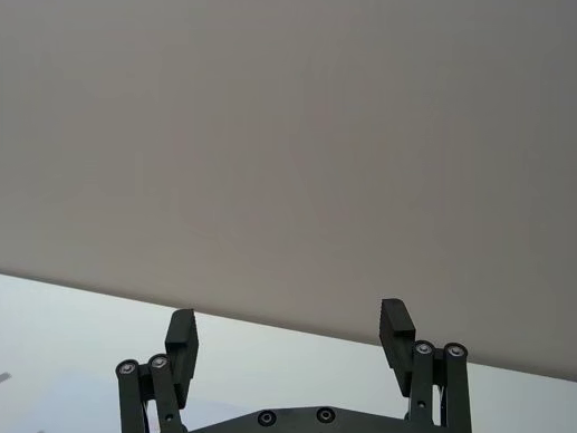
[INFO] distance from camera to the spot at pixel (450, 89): 33.2 cm
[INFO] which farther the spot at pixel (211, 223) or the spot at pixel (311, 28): the spot at pixel (211, 223)
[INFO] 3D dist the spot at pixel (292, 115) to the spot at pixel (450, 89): 12.6 cm
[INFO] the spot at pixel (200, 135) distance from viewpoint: 40.6 cm
